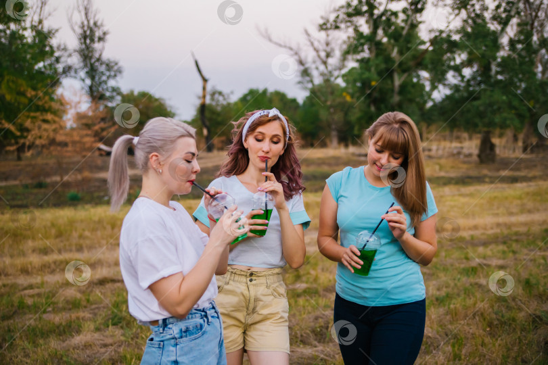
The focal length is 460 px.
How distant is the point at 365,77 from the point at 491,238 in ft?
31.3

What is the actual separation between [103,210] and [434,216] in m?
9.74

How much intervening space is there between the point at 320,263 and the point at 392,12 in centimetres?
1499

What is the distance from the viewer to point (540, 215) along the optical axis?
35.7ft

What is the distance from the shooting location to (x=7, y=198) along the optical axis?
40.1 ft

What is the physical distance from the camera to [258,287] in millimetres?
2512

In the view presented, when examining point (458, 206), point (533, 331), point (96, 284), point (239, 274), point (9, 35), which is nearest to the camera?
point (239, 274)

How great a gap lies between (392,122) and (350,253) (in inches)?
30.3

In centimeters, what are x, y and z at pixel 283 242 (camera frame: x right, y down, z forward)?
(5, 34, 254)

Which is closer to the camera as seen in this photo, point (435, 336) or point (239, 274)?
point (239, 274)

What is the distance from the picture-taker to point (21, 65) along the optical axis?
9.99 meters

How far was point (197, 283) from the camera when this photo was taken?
68.9 inches

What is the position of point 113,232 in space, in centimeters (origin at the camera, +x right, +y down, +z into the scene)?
(-312, 96, 887)

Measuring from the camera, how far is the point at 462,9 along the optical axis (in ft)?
53.9

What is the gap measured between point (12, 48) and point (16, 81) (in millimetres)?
891

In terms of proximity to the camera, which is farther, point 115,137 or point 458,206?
point 115,137

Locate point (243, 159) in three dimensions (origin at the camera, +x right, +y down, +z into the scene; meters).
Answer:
(-0.19, -0.14, 2.80)

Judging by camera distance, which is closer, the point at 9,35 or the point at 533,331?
the point at 533,331

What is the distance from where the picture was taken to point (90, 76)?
1670 cm

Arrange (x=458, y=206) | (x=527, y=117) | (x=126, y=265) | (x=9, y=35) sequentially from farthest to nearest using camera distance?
(x=527, y=117) > (x=458, y=206) > (x=9, y=35) > (x=126, y=265)

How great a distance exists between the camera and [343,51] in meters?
19.6

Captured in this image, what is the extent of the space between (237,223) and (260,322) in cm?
95

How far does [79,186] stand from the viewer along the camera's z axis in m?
14.7
